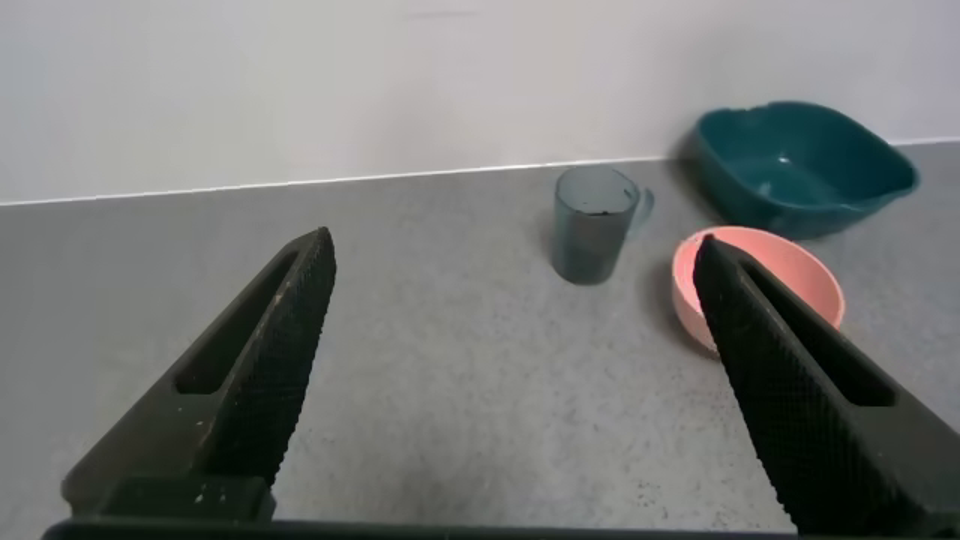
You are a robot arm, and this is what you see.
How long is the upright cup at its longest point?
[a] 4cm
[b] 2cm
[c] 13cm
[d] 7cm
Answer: c
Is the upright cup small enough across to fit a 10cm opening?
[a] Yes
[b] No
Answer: a
